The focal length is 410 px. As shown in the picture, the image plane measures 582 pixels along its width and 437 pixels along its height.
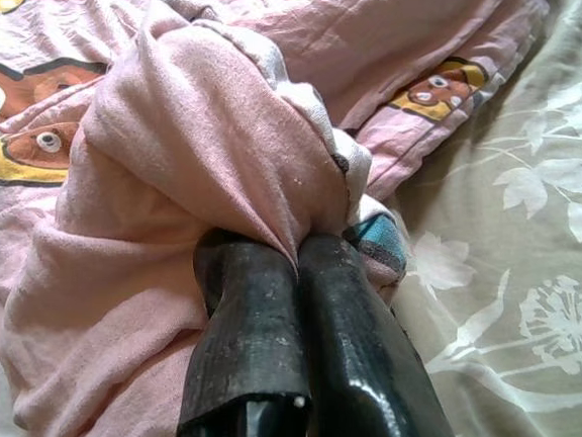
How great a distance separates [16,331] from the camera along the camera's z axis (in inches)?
5.28

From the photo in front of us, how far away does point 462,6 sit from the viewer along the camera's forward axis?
0.960 ft

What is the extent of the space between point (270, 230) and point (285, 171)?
1.3cm

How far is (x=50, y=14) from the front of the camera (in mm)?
383

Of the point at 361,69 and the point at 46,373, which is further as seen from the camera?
the point at 361,69

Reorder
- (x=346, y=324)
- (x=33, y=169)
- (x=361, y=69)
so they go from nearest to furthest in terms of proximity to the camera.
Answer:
(x=346, y=324) → (x=33, y=169) → (x=361, y=69)

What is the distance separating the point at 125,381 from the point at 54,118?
214mm

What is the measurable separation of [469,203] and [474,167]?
0.030m

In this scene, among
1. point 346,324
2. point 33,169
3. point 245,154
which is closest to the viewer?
point 346,324

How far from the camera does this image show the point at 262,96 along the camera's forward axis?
8.4 cm

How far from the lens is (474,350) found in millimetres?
243

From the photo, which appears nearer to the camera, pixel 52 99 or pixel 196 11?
pixel 196 11

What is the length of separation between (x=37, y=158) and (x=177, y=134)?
0.653ft

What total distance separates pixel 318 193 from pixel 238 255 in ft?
0.077

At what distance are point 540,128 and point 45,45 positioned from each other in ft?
1.410

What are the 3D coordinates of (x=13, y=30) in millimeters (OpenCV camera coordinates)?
(-264, -178, 378)

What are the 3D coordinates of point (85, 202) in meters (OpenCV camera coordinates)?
(-0.060, -0.005, 0.115)

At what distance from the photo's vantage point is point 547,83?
32.3 cm

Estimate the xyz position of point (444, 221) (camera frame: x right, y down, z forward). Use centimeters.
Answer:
(10.7, 0.2, 28.5)

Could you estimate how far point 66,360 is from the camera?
0.118 metres

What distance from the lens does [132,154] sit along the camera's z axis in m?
0.095

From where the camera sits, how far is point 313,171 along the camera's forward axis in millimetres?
86
